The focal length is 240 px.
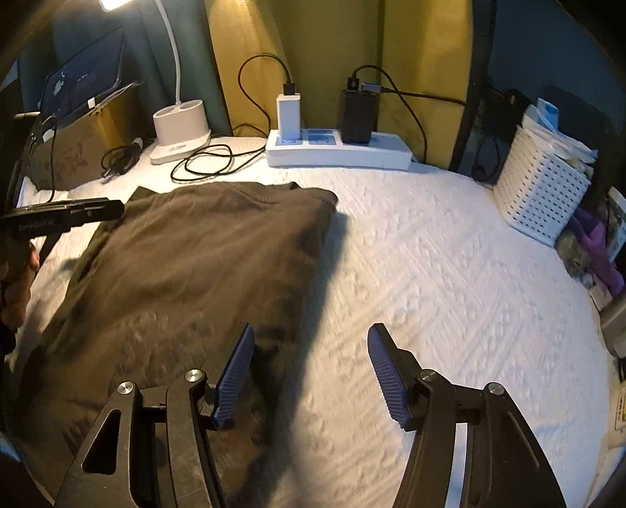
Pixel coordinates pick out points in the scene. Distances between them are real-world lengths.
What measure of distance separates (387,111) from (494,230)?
0.685ft

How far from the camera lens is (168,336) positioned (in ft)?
0.421

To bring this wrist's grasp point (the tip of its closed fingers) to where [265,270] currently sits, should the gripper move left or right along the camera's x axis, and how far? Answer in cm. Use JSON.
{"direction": "left", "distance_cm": 2.8}

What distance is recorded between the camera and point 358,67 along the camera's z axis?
226 mm

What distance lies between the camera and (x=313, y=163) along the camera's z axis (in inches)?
10.85

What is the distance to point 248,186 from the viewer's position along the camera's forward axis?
21.2cm

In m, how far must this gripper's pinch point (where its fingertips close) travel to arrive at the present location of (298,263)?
0.046

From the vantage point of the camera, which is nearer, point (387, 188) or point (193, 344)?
point (193, 344)

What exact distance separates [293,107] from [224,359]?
27.4cm

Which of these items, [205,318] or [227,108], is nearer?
[205,318]

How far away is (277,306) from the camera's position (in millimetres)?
132

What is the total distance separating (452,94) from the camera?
0.637 ft

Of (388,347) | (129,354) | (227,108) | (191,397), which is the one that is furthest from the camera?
(227,108)

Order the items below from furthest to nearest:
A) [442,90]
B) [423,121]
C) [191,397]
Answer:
[423,121]
[442,90]
[191,397]

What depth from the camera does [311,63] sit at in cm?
22.5

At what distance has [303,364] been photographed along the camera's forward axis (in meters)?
0.139

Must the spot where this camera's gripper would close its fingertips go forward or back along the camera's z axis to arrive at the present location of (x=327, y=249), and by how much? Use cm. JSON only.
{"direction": "forward", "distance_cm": 6.7}

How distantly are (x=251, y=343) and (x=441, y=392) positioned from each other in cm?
8.4

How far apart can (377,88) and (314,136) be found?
0.343 ft

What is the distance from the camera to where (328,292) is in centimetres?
17.1

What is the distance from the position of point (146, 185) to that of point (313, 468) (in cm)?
36.2

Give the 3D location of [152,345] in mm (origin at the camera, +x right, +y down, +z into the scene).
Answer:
(-101, 50, 123)

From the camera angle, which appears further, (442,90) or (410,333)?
(442,90)

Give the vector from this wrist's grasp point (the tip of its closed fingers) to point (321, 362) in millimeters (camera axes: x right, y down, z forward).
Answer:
(5, 22, 11)

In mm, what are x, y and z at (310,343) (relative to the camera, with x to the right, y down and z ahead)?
(-1, 48, 148)

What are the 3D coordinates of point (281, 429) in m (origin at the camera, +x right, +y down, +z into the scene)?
(-0.017, 0.093, 0.114)

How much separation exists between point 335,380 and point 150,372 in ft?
0.373
